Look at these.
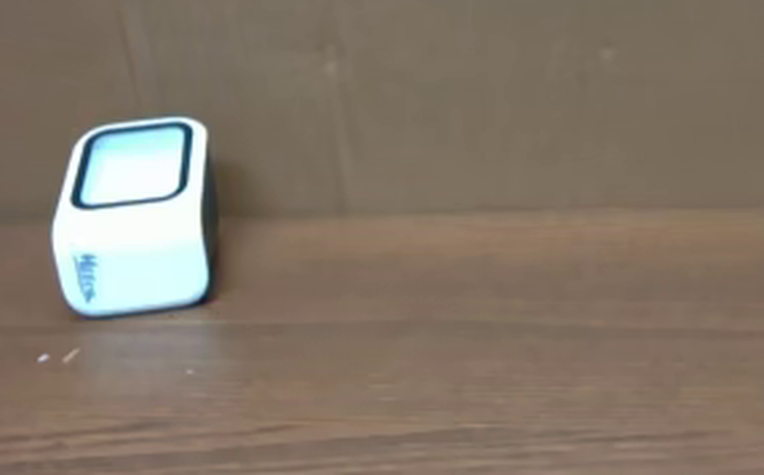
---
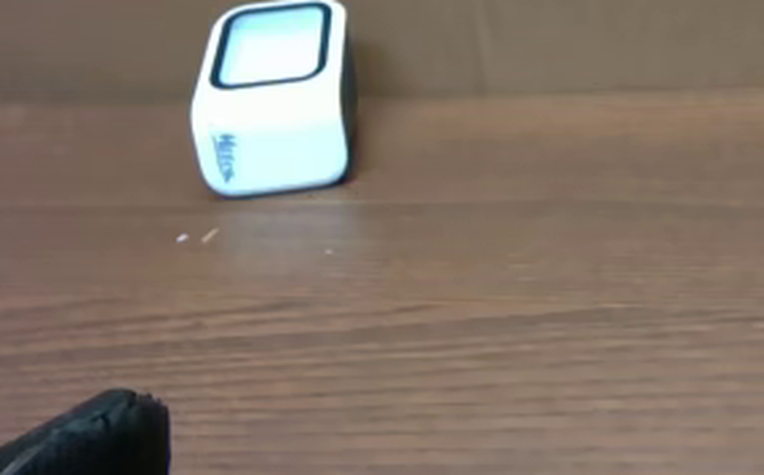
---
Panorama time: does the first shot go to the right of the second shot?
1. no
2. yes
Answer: 2. yes
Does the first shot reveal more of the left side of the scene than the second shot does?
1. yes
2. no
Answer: 2. no
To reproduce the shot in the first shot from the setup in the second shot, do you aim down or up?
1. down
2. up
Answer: 2. up
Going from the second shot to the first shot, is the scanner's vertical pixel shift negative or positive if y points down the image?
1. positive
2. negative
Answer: 1. positive
